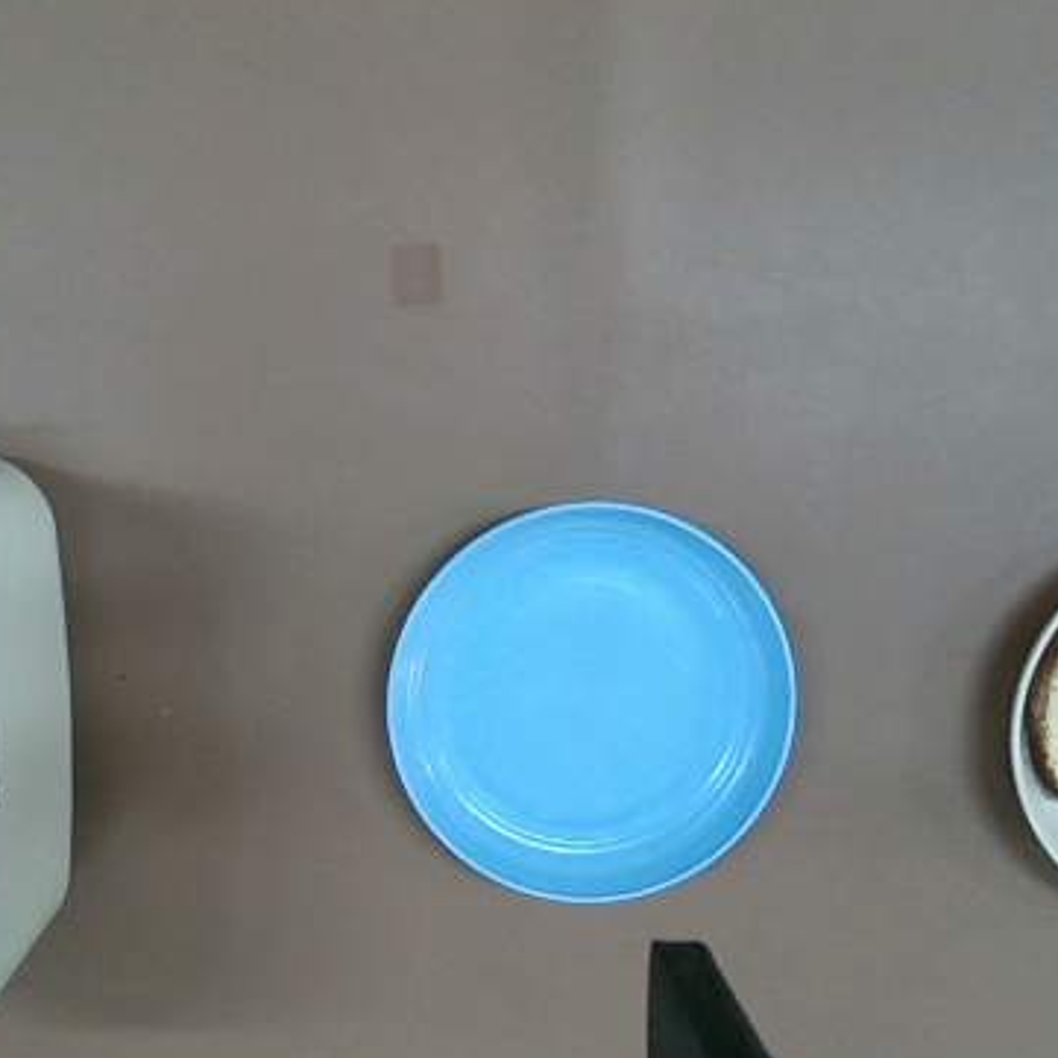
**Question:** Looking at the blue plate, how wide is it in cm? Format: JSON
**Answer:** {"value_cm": 19.9}

